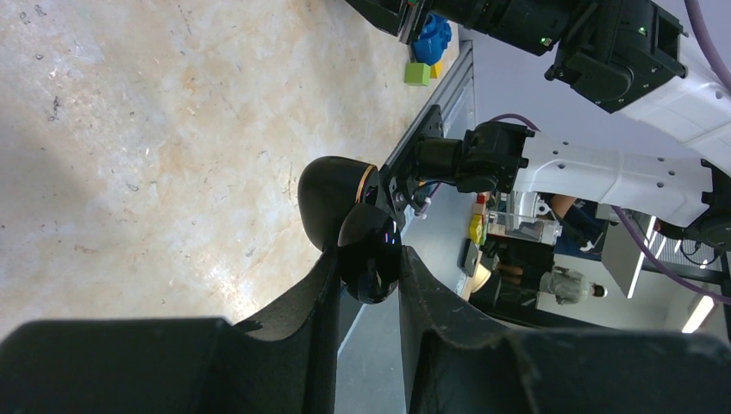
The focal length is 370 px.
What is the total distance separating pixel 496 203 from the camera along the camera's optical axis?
1188 millimetres

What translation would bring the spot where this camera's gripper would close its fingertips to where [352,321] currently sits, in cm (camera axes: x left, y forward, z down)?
(2.4, 30.4, 12.0)

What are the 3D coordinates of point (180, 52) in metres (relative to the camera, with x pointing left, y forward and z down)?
(0.112, 0.217, -0.091)

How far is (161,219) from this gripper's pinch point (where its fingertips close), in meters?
0.148

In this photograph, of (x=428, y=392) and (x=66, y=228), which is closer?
(x=428, y=392)

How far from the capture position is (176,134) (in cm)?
22.3

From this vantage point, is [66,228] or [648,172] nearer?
[66,228]

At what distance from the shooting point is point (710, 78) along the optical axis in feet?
0.958

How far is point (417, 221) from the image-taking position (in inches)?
23.95

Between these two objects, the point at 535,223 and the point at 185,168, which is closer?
the point at 185,168

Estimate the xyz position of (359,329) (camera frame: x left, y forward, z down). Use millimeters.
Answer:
(16, 477, 156)

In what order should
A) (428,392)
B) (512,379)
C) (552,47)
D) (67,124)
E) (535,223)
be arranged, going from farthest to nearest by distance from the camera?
(535,223), (552,47), (67,124), (428,392), (512,379)

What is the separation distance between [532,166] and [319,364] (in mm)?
427

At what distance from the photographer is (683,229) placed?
42.2 centimetres

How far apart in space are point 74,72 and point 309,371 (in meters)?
0.192

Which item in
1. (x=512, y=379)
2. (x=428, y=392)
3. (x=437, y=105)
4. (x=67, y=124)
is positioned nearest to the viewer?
(x=512, y=379)

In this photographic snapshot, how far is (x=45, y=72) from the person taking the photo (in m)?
0.164

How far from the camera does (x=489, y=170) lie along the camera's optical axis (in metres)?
0.463

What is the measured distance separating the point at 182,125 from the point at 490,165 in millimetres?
349

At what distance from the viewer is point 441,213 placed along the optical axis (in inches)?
28.28

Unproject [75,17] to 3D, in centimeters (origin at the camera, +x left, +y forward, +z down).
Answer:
(13.7, 17.0, -8.7)

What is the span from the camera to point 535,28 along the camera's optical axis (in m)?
0.293

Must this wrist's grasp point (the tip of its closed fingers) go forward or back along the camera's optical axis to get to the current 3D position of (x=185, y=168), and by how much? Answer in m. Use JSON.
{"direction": "forward", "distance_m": 0.083}

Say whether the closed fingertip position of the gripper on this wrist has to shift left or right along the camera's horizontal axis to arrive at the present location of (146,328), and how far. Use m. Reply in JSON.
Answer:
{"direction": "left", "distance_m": 0.020}

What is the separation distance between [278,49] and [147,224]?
0.160 meters

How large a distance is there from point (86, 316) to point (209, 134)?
0.124 m

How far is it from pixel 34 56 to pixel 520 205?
1.372 meters
